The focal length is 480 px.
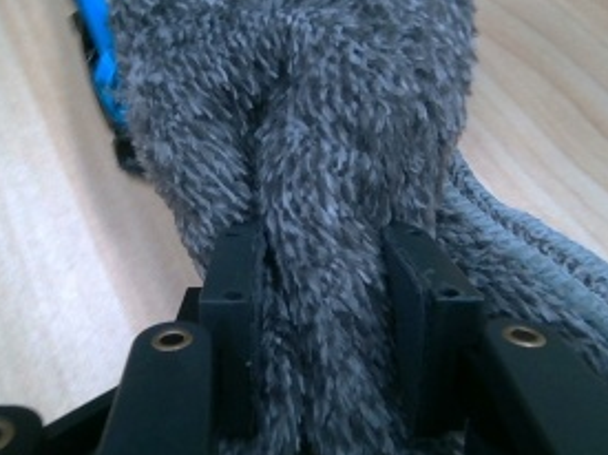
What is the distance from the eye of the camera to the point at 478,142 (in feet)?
0.478

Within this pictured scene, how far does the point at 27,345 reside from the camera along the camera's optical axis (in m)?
0.110

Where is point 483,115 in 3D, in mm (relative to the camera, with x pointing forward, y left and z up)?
(150, -55, 34)

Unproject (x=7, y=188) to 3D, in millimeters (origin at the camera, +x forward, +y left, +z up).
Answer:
(127, 81, 11)

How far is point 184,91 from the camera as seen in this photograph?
0.307 ft

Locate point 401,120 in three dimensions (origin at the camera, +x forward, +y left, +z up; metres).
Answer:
(0.091, -0.018, 0.020)

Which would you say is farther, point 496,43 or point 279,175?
point 496,43

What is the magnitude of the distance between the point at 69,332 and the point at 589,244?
13.7 cm

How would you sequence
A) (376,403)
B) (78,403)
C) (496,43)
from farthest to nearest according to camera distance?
(496,43) > (78,403) > (376,403)

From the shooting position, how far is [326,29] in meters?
0.095

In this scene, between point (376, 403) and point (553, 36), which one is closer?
point (376, 403)

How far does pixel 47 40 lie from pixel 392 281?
0.453 feet

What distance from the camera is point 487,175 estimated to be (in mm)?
141

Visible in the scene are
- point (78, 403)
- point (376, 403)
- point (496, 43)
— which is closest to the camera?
point (376, 403)

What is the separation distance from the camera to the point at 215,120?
0.094m

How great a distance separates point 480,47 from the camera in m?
0.162

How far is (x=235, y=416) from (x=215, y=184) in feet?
0.136

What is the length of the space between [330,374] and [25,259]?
87 mm

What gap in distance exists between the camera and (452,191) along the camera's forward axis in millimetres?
117

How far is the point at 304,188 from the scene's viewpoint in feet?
0.287

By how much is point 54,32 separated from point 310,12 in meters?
0.102

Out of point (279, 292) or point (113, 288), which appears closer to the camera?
point (279, 292)

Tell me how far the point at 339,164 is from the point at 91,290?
0.071 meters
